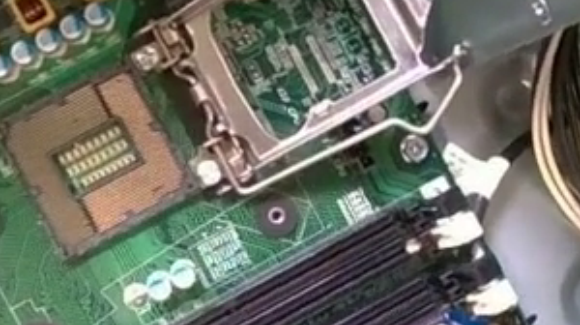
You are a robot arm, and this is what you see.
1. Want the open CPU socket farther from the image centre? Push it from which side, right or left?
Right.
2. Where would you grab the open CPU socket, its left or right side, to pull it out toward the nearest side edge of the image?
Left.
